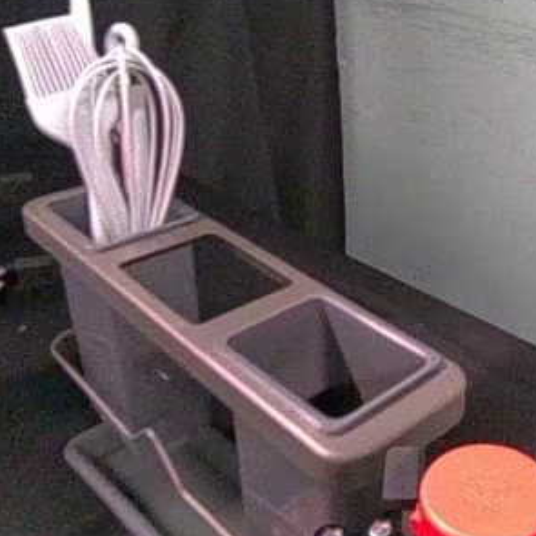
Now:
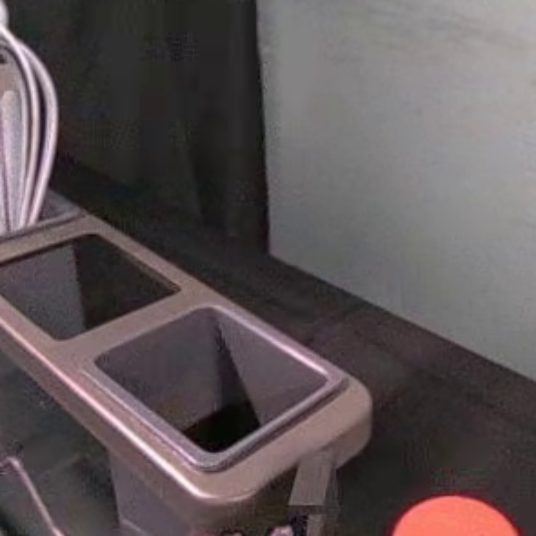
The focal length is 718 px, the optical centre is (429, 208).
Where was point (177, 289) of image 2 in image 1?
[289, 282]
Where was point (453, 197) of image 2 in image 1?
[523, 203]
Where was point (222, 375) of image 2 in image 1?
[332, 358]
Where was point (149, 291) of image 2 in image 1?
[262, 285]
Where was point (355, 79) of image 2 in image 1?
[428, 89]
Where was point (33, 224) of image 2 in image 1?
[161, 225]
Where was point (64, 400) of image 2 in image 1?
[201, 375]
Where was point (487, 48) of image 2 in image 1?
out of view
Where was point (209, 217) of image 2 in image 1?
[289, 222]
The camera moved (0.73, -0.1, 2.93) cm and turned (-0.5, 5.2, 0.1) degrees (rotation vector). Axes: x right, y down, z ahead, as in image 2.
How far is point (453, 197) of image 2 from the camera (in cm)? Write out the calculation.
Same point in image 1: (523, 203)
Lens distortion: small
Without the rotation = (523, 203) rotated by (0.5, -5.2, -0.1) degrees = (457, 197)
Parallax in x = 457 - 453 = 4 px, too small to triangulate
Depth by eye ≈ 85.5 cm
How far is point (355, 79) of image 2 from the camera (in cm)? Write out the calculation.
Same point in image 1: (428, 89)
Lens distortion: small
Without the rotation = (428, 89) rotated by (0.5, -5.2, -0.1) degrees = (362, 82)
Parallax in x = 362 - 355 = 7 px, too small to triangulate
Depth by eye ≈ 88.1 cm
